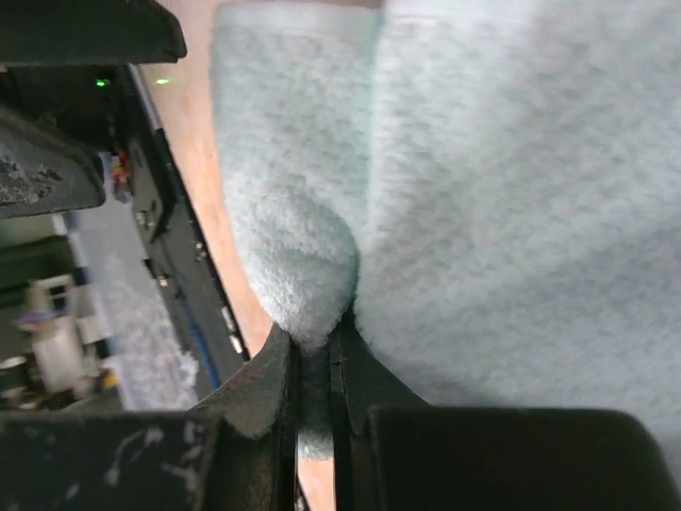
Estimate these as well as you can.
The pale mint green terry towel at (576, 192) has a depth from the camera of 0.085 m.
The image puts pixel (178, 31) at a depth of 0.141 m.
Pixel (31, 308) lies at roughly 3.826 m from the camera.
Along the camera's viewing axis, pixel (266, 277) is 0.118 m out.
